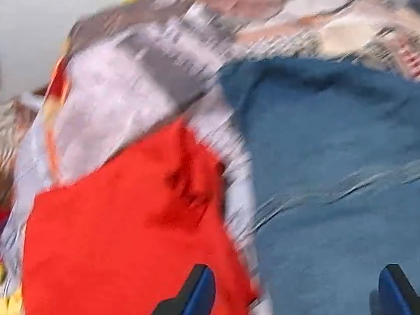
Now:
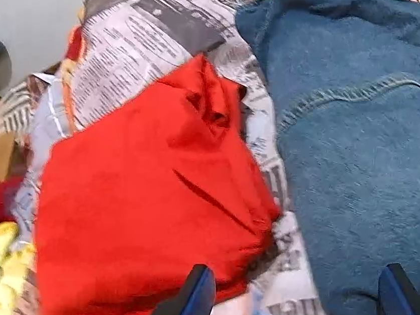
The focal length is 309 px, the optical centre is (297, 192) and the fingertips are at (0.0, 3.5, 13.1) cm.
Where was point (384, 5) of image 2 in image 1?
[365, 80]
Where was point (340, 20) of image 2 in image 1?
[321, 93]
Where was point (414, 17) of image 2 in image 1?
[395, 94]
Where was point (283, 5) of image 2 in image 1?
[262, 72]
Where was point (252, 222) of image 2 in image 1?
[229, 309]
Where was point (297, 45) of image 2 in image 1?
[274, 123]
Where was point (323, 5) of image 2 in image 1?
[305, 76]
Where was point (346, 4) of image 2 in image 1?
[329, 77]
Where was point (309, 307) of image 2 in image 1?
out of view
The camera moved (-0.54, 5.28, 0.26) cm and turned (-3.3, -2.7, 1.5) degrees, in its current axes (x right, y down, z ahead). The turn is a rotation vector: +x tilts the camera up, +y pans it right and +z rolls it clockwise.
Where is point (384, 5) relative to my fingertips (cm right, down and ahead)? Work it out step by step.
In image 1: (365, 80)
Lens distortion: too large to triangulate
Estimated depth ≈ 22.2 cm
Right of the camera ≈ 7.4 cm
Down from the camera ≈ -16.0 cm
Offset = (right, down, depth) − fingertips = (7.4, -16.0, 22.2) − (0.0, 3.5, 13.1) = (7.4, -19.5, 9.1) cm
Is that point where the fingertips would close? no
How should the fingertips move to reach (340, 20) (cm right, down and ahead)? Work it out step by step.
In image 1: (321, 93)
Lens distortion: too large to triangulate
Estimated depth ≈ 23.5 cm
Right of the camera ≈ 3.7 cm
Down from the camera ≈ -14.8 cm
Offset = (right, down, depth) − fingertips = (3.7, -14.8, 23.5) − (0.0, 3.5, 13.1) = (3.7, -18.3, 10.4) cm
Is that point where the fingertips would close? no
